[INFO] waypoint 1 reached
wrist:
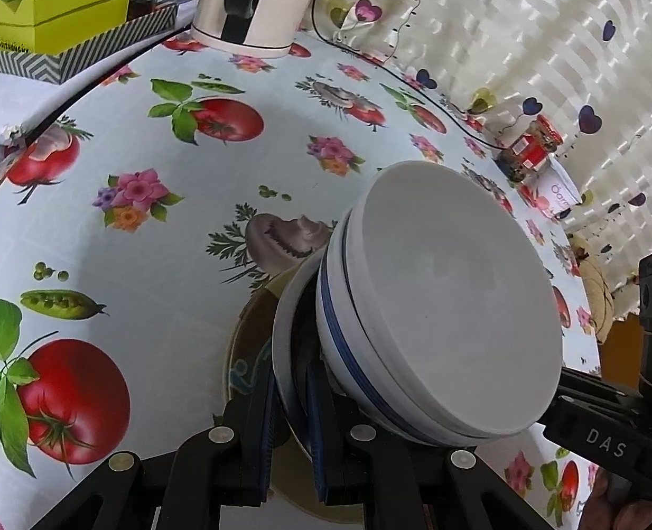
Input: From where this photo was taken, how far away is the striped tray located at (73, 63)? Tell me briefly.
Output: About 20.6 centimeters from the camera.
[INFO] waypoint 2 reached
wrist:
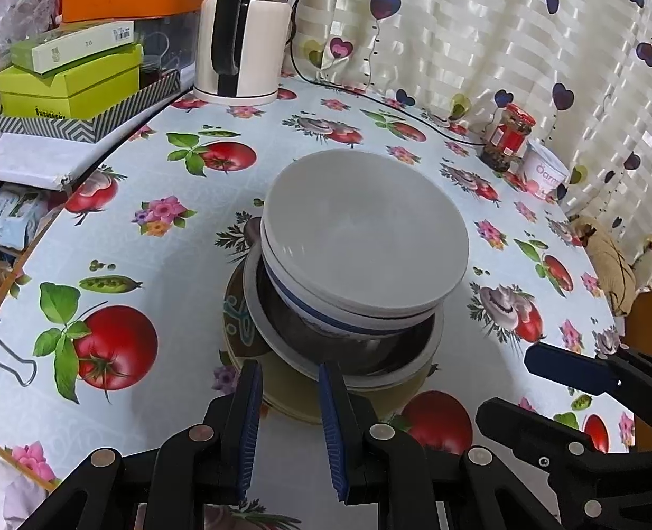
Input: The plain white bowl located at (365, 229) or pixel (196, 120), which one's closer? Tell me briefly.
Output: That's the plain white bowl located at (365, 229).
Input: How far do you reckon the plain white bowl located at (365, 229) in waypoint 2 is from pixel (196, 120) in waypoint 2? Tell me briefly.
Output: Around 36.0 centimeters, point to point.
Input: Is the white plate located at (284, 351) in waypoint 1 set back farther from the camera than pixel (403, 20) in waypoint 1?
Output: no
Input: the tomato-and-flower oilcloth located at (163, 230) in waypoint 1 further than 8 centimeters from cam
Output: yes
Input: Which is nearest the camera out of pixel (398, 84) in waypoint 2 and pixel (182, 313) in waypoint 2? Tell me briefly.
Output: The closer one is pixel (182, 313) in waypoint 2.
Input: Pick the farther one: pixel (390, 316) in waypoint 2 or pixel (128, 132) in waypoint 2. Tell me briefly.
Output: pixel (128, 132) in waypoint 2
